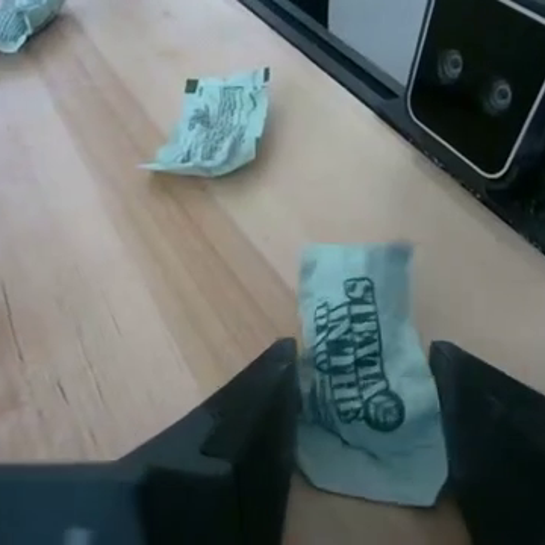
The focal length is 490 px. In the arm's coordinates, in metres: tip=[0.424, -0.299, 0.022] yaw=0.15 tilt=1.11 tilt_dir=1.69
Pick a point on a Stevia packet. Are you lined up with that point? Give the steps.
Stevia packet: at (358, 371)
Where the gripper would land if it went straight down: (366, 362)
Gap right in the picture: about -0.003 m
Gap up in the picture: about -0.010 m
Picture right, in the arm's axes = (cos(yaw), sin(yaw)) = (cos(0.15), sin(0.15)) = (0.989, 0.149)
Picture up, in the arm's axes = (-sin(yaw), cos(yaw)) = (-0.149, 0.989)
Move = gap right * picture right + gap up * picture up = -0.003 * (0.989, 0.149) + (-0.010) * (-0.149, 0.989) = (-0.001, -0.010) m
Goal = tip + move = (0.424, -0.299) + (-0.001, -0.010) = (0.423, -0.309) m
Distance to move = sqrt((-0.001)^2 + (-0.010)^2) = 0.010 m
Lined up (within 0.02 m)? 0.010 < 0.02, so yes
